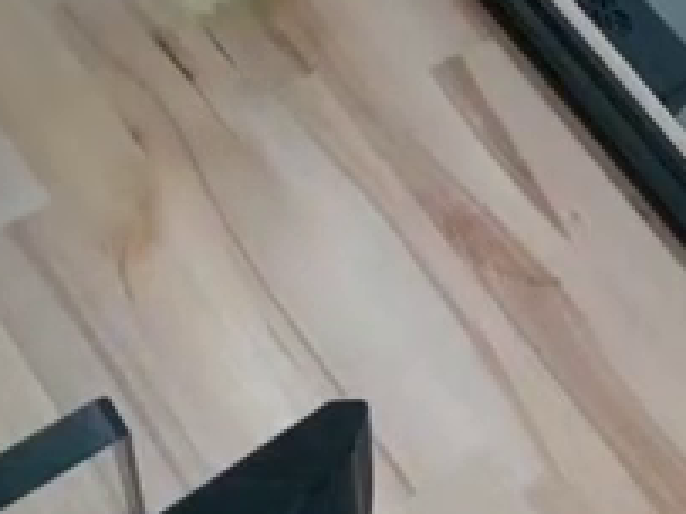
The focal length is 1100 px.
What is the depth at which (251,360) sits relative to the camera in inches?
17.85

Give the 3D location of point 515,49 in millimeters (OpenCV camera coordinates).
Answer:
(86, -103, 540)

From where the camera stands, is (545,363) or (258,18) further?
(258,18)

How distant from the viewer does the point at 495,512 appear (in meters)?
0.438

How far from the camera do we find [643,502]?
0.446m

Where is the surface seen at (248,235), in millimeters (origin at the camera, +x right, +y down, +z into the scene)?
(-38, -9, 477)

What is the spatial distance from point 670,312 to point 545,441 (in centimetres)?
8.9

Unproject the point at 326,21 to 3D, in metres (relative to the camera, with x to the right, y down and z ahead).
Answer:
(-0.006, -0.112, 0.532)

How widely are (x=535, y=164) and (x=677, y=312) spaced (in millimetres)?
96

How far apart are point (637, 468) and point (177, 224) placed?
0.716ft

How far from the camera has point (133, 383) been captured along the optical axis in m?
0.443

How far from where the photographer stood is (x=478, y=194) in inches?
19.74

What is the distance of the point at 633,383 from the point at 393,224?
12.6 cm

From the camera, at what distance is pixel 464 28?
54.1 cm

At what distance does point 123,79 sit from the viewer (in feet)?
1.647

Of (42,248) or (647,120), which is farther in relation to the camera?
(647,120)

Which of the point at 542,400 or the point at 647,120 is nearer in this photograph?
the point at 542,400

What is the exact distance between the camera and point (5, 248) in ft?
1.512

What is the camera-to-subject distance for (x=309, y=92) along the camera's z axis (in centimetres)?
51.3

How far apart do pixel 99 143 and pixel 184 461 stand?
5.66 inches

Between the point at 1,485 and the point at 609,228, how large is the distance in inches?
12.99
